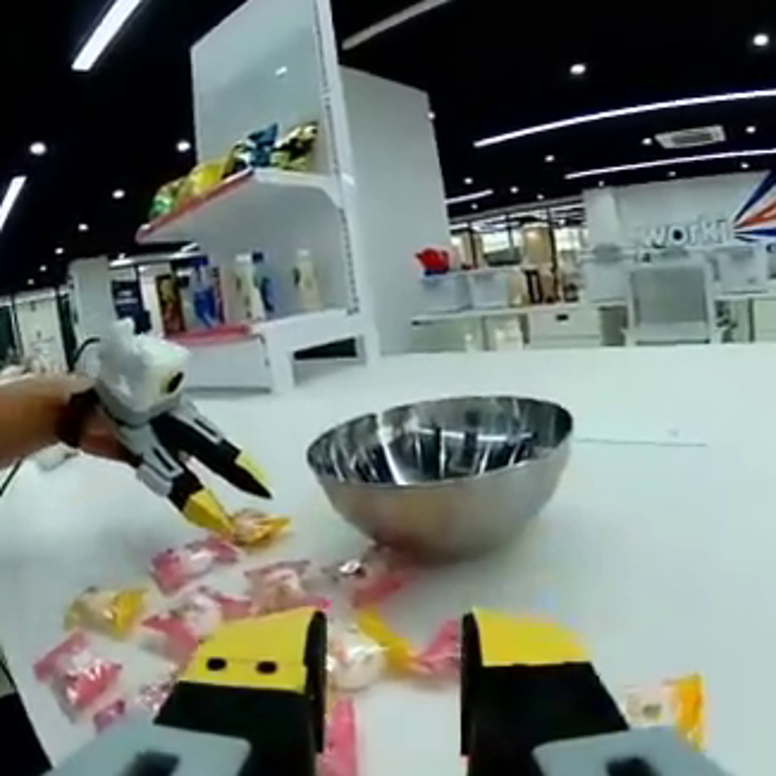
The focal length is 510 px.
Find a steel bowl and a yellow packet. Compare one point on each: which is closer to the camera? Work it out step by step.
Steel bowl: at (395, 490), depth ≈ 28.8 cm
Yellow packet: at (669, 703), depth ≈ 16.0 cm
Comparison: 16.0 < 28.8
Closer to the camera: yellow packet
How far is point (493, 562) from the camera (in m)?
0.34
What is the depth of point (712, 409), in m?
0.56
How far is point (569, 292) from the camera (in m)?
2.64
